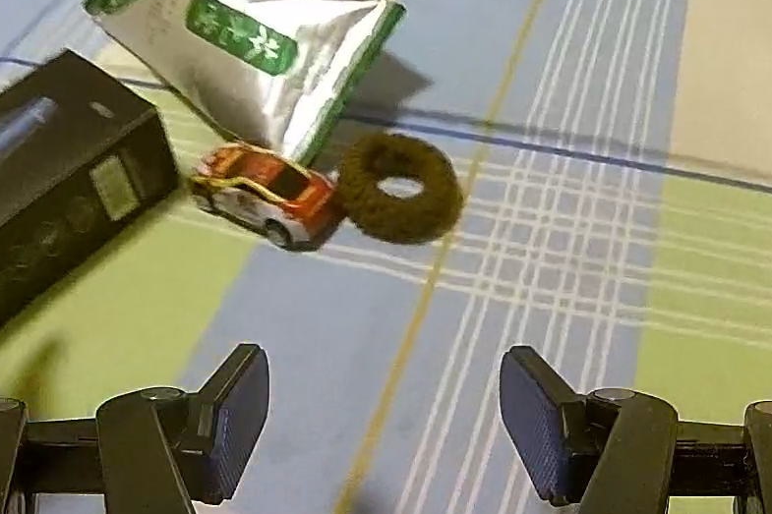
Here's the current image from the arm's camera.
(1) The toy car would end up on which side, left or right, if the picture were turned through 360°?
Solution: Left.
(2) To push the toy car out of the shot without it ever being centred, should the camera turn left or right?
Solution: Right.
